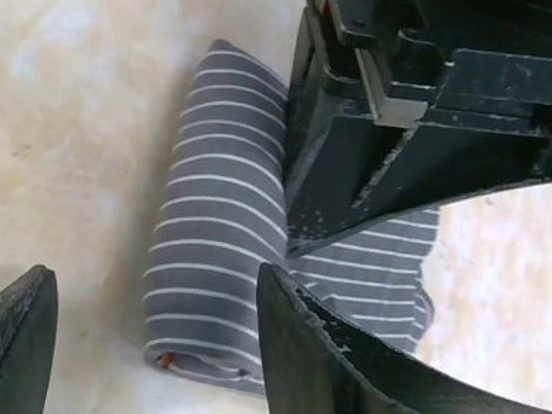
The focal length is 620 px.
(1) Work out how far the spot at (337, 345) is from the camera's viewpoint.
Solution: 99 millimetres.
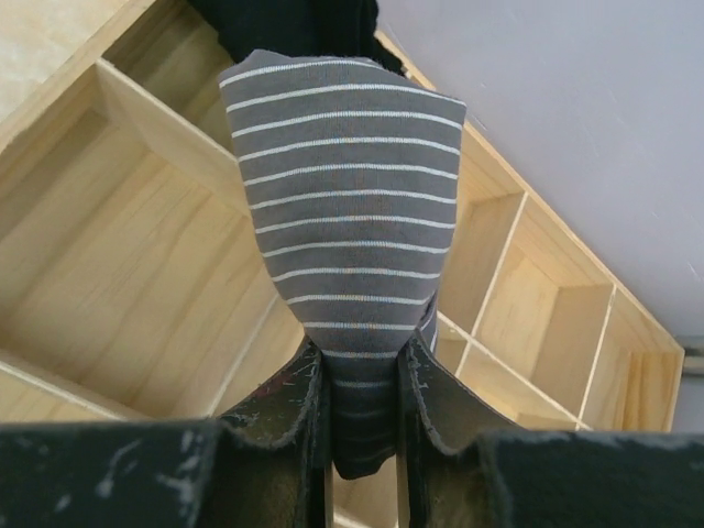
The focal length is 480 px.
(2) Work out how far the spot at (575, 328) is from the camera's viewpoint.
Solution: 346 millimetres.
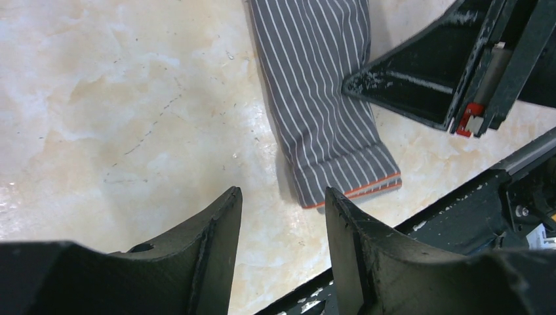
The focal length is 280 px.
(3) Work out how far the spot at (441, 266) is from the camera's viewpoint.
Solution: 42 millimetres.
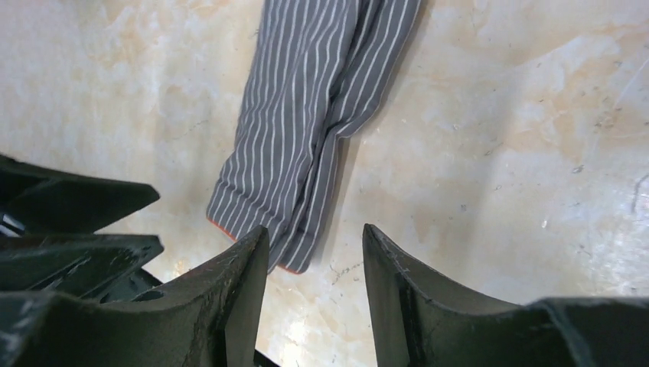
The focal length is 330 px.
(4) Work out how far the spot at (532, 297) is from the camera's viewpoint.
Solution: 156 millimetres.
